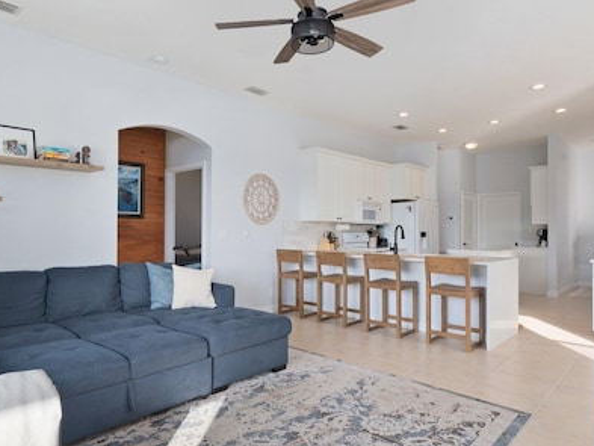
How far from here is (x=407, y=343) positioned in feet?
15.2

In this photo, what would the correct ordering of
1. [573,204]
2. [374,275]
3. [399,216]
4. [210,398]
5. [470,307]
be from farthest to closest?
[573,204] → [399,216] → [374,275] → [470,307] → [210,398]

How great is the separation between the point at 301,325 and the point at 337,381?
195cm

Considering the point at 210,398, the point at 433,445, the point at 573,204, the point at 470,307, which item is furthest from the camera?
the point at 573,204

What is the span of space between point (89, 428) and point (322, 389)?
1638mm

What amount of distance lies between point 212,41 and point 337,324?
357cm

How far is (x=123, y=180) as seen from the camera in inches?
238

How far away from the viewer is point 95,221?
13.1ft

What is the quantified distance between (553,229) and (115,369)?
26.8 ft

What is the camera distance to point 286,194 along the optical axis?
6158mm

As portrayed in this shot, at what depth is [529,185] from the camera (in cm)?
920

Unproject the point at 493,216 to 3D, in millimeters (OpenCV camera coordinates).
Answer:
(4089, -121, 9662)

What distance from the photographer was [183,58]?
423cm

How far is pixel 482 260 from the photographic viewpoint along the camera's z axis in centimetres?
461

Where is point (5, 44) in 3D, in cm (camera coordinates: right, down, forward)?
(-247, -151, 338)

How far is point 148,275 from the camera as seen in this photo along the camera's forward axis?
3856 mm

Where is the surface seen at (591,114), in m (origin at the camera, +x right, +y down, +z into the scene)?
(4.19, -1.56, 6.75)

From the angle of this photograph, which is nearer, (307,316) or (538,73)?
(538,73)

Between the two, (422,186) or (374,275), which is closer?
(374,275)

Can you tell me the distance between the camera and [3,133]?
131 inches

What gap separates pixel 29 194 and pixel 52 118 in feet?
2.35

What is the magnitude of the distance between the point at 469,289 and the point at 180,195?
185 inches

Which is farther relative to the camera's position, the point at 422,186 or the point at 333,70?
the point at 422,186
